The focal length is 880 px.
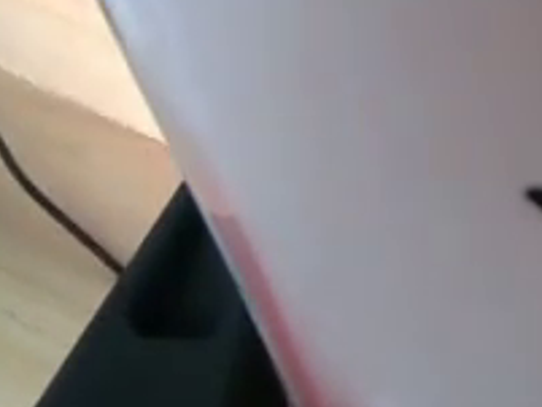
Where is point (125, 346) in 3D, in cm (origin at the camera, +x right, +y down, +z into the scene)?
(-1.2, 1.2, 8.4)

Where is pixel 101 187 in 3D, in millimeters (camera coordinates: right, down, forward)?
(-86, -10, 503)

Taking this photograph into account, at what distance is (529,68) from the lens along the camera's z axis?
0.044m

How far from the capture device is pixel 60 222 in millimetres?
469

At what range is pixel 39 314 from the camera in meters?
0.414

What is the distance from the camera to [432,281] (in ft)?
0.190

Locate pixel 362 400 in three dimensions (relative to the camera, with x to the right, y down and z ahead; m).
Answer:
(0.008, 0.016, 0.073)

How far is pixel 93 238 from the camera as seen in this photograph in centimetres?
46.5

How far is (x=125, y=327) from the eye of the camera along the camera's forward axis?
0.282 feet

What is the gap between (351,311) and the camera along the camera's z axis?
0.209ft

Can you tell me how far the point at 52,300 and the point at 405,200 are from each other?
386 millimetres

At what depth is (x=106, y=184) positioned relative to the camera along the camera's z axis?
19.94 inches

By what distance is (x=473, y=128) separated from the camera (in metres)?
0.048
